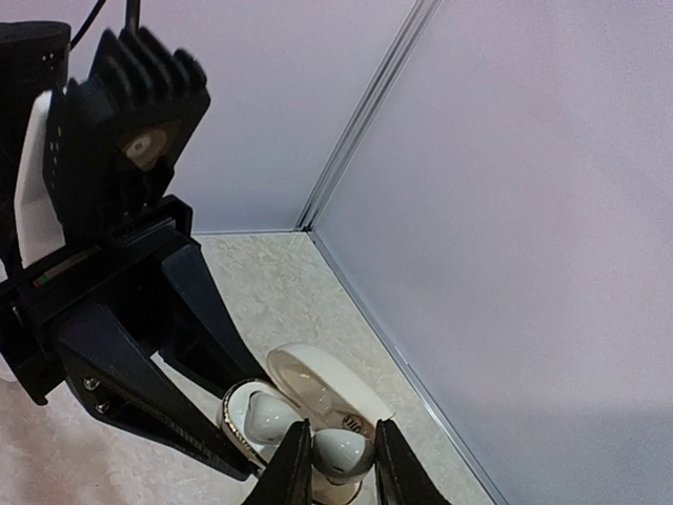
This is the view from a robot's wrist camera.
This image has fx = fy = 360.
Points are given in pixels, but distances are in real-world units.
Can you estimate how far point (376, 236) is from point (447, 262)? 171 millimetres
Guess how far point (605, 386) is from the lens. 392 millimetres
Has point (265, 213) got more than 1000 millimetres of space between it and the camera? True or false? False
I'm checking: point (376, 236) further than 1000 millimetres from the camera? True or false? False
